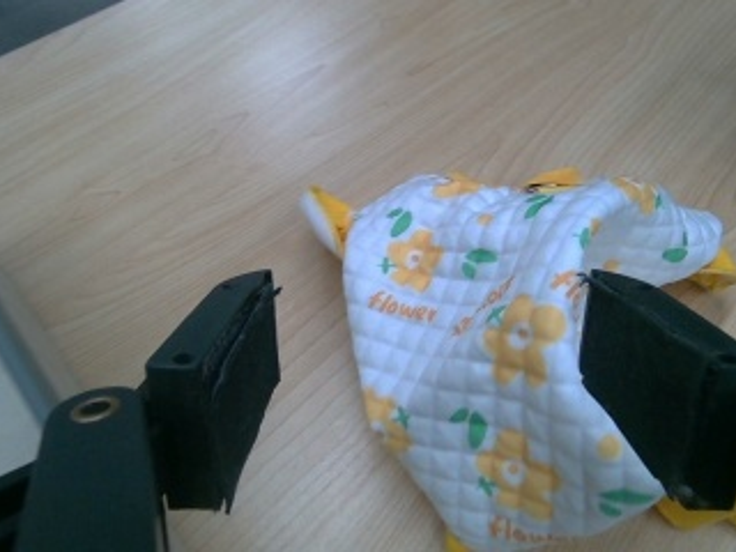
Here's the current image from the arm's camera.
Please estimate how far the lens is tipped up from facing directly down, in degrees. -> 32
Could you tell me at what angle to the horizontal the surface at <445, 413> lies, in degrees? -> 45
